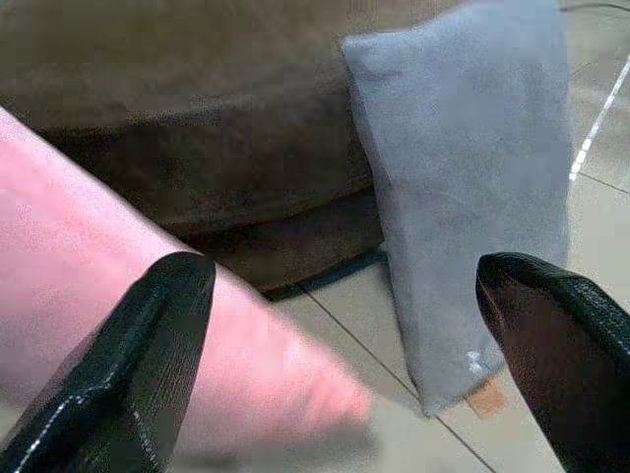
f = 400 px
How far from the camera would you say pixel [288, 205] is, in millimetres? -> Roughly 428 mm.
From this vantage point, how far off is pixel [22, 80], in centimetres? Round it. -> It's roughly 31 cm from the lens.
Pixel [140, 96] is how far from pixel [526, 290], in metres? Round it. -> That's roughly 0.32 m.
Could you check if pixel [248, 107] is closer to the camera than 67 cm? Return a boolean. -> true
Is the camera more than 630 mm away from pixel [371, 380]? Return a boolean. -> false
